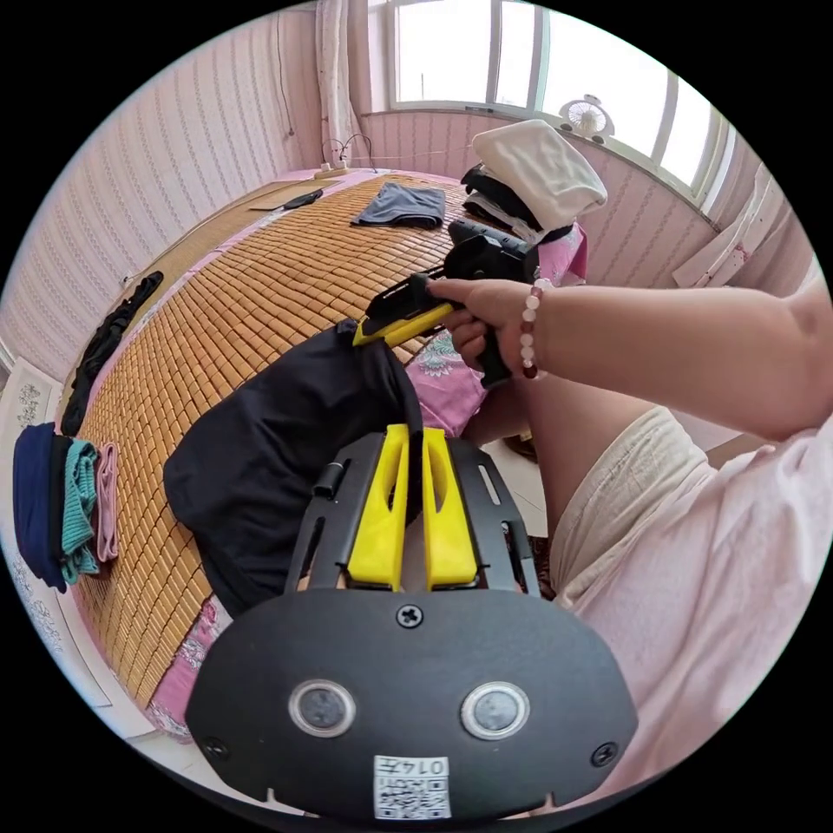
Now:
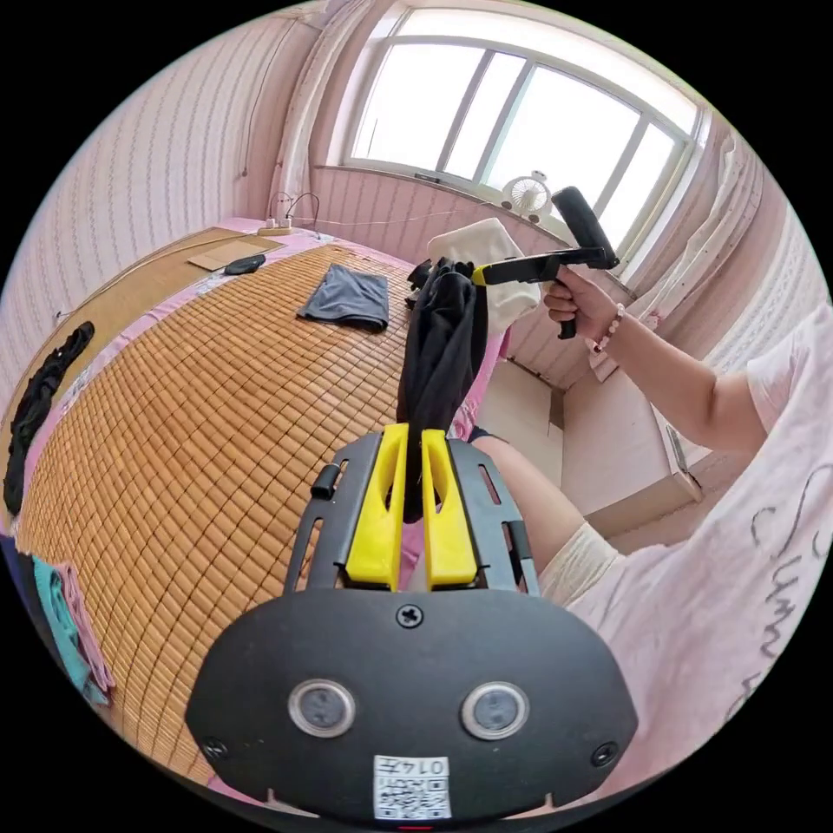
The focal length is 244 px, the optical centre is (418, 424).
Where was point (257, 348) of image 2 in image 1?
[311, 250]
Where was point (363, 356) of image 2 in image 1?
[415, 245]
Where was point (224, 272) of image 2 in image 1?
[283, 209]
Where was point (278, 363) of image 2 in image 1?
[329, 257]
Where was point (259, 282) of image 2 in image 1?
[317, 208]
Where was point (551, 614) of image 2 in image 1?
on the gripper
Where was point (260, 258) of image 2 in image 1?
[318, 192]
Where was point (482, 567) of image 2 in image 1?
on the gripper
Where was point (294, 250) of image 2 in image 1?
[351, 183]
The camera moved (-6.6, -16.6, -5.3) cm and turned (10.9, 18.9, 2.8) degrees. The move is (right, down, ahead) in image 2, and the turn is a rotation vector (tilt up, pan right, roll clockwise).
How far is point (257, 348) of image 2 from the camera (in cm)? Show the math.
In image 1: (311, 250)
Lens distortion: too large to triangulate
Depth by eye ~ 54.9 cm
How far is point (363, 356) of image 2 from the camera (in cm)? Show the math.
In image 1: (415, 245)
Lens distortion: too large to triangulate
Depth by eye ~ 62.6 cm
